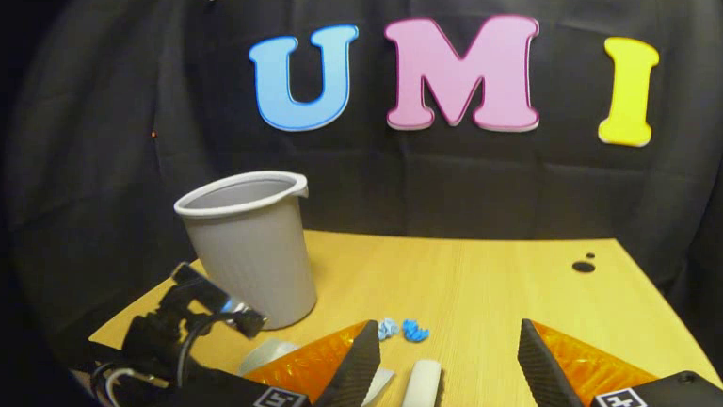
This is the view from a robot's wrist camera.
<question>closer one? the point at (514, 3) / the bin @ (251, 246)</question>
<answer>the bin @ (251, 246)</answer>
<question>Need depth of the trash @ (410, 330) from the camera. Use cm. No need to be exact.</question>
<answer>about 43 cm</answer>
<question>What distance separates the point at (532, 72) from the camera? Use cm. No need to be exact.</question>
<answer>about 56 cm</answer>
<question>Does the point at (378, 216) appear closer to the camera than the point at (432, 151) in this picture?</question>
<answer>nope</answer>
